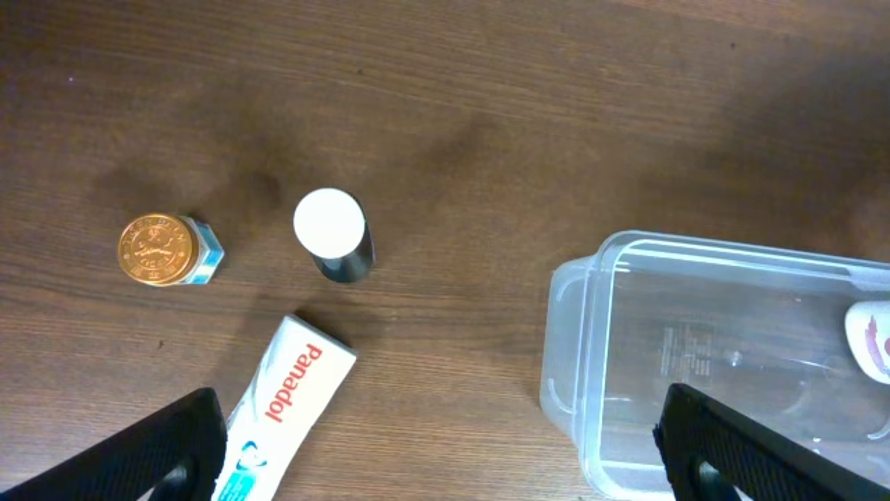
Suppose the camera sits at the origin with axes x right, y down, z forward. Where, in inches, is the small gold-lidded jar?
-5.9, 0.0, 9.6

